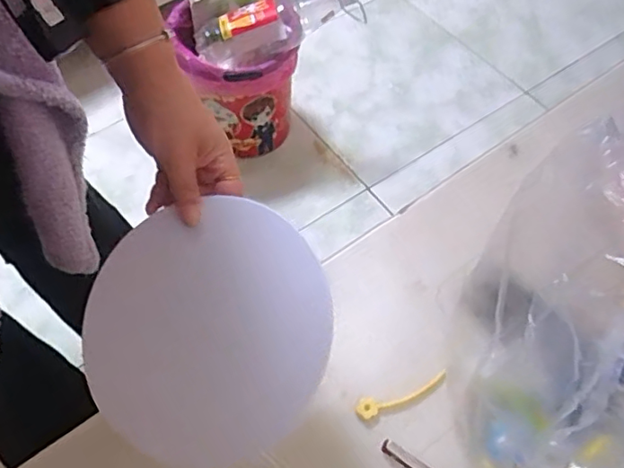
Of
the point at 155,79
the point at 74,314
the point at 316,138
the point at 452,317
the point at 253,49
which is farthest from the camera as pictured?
the point at 316,138

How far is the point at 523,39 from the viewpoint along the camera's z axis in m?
1.437

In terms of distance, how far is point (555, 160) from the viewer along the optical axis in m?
0.373

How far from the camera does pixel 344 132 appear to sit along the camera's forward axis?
1.311 meters

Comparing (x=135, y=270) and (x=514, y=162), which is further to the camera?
(x=514, y=162)

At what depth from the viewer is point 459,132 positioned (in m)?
1.308

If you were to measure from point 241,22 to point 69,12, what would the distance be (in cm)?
68.0

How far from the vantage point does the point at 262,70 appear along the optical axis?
1032 millimetres

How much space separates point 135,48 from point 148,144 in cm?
7.6

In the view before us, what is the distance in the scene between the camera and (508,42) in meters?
1.437

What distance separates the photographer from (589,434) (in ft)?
1.338

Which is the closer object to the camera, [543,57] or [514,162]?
[514,162]

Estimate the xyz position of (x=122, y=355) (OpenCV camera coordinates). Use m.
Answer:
(-0.144, 0.092, 0.429)

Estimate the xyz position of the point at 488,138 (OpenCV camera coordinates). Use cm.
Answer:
(40.2, -21.7, 127.2)

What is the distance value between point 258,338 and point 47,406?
20.33 inches

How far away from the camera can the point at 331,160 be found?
1.275m

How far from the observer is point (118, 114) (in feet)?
4.043

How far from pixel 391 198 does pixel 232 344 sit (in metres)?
0.846

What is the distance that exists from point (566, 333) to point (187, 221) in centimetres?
31.1

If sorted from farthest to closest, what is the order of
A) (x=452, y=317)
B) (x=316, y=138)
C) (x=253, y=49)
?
(x=316, y=138) > (x=253, y=49) > (x=452, y=317)

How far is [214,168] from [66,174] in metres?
0.257

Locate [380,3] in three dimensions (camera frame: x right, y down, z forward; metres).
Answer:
(0.196, -0.665, 1.599)

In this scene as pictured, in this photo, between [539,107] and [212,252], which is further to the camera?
[539,107]
